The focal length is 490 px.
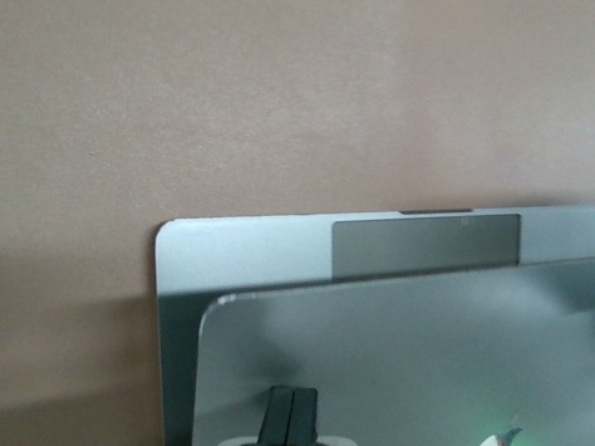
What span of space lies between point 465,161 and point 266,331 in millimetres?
172

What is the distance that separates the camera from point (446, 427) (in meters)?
0.233

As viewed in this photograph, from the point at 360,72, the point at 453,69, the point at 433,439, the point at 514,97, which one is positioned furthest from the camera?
the point at 514,97

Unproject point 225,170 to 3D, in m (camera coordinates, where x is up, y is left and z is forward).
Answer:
(0.024, 0.033, 0.226)

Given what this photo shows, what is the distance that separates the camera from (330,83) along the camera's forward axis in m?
0.246

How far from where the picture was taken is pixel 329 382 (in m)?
0.195

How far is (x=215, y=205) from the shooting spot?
225 mm

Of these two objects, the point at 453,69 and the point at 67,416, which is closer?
the point at 67,416

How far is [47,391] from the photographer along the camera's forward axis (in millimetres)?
200

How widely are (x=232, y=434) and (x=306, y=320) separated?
0.052m

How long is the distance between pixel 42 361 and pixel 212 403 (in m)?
0.074

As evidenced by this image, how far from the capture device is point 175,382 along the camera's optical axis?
0.708 feet

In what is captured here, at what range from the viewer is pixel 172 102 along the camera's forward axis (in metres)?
0.215

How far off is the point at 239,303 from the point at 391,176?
0.413ft

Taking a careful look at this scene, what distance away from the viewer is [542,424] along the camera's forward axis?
10.76 inches

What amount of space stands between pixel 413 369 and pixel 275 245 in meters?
0.085

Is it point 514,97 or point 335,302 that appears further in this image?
point 514,97

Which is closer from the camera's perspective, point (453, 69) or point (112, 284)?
point (112, 284)

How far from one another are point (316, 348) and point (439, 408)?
81mm

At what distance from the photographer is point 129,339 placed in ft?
0.697

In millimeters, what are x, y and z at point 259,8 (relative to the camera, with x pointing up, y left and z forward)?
(100, 18, 229)

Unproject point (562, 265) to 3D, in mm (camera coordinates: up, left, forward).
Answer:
(-21, -129, 228)

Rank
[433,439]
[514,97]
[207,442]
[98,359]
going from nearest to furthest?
[207,442], [98,359], [433,439], [514,97]
